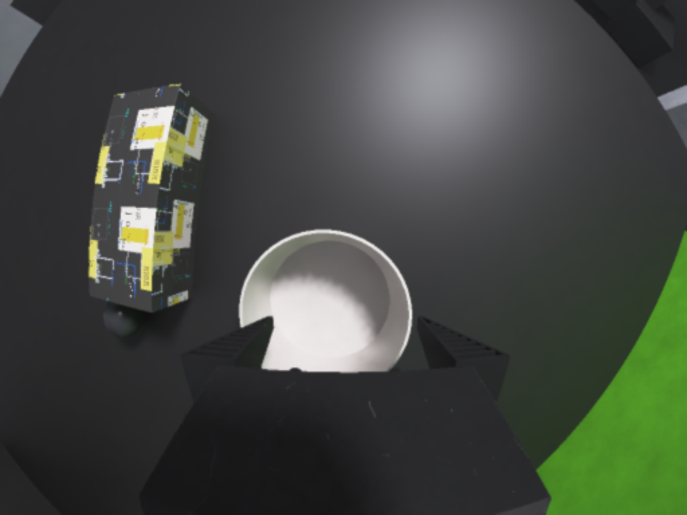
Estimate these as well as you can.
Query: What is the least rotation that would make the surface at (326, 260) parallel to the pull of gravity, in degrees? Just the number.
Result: 90
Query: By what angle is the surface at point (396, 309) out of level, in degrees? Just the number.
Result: 83
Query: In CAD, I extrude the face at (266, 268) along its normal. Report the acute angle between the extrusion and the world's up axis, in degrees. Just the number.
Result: 84
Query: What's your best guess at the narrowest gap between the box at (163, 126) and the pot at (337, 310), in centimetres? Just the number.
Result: 7.1
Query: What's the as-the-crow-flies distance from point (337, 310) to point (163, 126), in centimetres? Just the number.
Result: 20.1
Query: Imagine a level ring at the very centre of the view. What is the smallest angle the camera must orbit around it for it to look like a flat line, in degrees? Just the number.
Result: 86
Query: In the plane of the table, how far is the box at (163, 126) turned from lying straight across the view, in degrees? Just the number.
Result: 84
